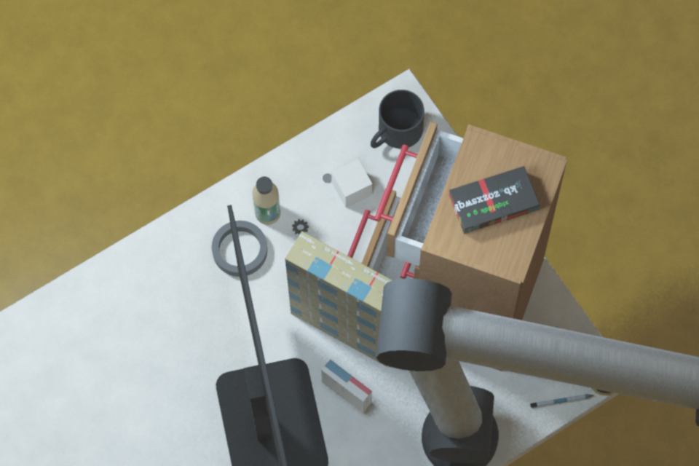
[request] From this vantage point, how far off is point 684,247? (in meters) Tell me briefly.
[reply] Close to 4.87 metres.
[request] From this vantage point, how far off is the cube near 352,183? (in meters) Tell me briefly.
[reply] Close to 3.85 metres.
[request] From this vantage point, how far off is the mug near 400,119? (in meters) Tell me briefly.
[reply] Close to 3.95 metres.
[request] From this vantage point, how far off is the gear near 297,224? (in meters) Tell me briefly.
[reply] Close to 3.88 metres.
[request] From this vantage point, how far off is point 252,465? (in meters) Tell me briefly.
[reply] Close to 3.72 metres.
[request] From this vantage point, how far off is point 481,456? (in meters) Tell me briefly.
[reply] Close to 3.62 metres.
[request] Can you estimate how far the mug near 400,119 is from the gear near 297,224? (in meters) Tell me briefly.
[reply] roughly 0.28 metres
